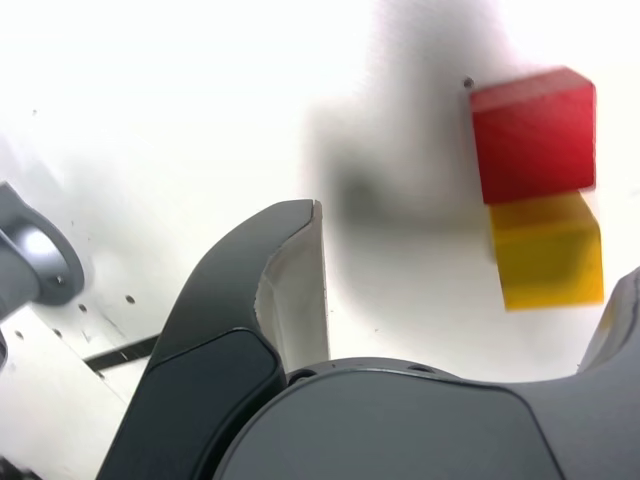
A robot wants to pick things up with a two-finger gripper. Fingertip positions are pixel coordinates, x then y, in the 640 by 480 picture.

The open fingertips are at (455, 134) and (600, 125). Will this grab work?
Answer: Yes

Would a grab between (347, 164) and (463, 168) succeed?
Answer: No

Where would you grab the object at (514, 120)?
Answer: [[448, 146], [607, 111]]

